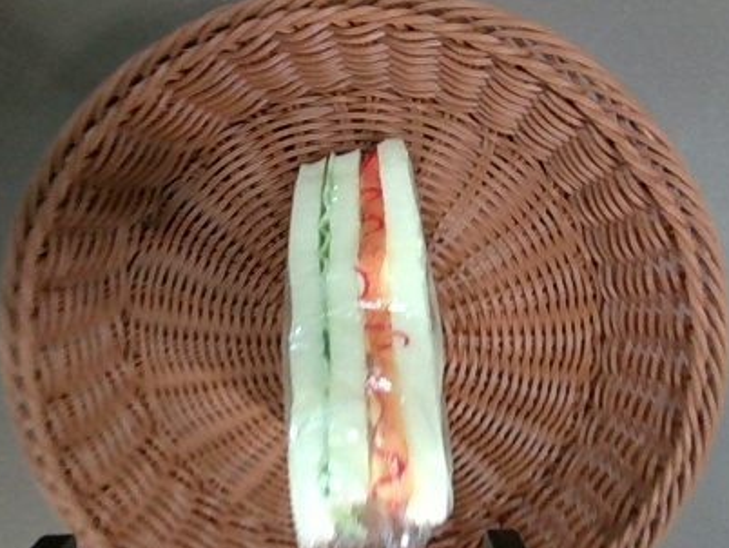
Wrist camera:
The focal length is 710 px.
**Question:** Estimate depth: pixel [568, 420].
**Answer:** 327 millimeters

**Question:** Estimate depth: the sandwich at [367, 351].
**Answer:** 233 millimeters

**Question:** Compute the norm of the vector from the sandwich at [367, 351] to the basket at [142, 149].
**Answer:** 131 millimeters

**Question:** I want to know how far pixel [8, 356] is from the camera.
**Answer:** 289 millimeters

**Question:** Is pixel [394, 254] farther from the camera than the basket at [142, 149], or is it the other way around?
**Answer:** the basket at [142, 149]

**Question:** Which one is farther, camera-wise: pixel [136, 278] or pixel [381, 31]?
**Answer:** pixel [136, 278]

